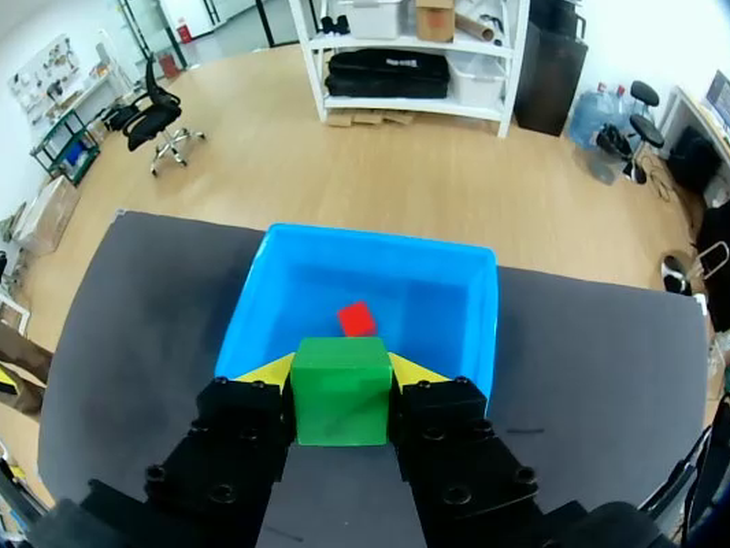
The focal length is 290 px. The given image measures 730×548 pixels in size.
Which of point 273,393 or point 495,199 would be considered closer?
point 273,393

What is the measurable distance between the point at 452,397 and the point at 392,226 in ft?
3.918

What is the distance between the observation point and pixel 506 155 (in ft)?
4.510

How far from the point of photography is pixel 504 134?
4.647 ft

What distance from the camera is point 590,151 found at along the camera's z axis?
1330 mm

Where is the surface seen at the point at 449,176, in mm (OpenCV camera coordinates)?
(426, -479, 1340)

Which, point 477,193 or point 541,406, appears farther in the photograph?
point 477,193

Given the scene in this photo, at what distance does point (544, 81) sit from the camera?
1.121 metres

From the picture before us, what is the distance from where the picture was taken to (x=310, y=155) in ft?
4.952

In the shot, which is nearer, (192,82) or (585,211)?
(585,211)

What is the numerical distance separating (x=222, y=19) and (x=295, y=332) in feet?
12.960

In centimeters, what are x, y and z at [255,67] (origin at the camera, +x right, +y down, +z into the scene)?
(-110.1, -208.7, 224.7)

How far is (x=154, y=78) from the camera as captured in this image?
1156 mm

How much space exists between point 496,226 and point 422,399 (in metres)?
1.274

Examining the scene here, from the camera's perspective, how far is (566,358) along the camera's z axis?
0.852ft

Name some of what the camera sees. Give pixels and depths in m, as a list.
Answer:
- box (381, 243): 0.267 m
- red cube (355, 318): 0.275 m
- green cube (338, 393): 0.094 m

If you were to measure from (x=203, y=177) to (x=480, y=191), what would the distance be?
1.612 m

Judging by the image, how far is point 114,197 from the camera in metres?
1.634
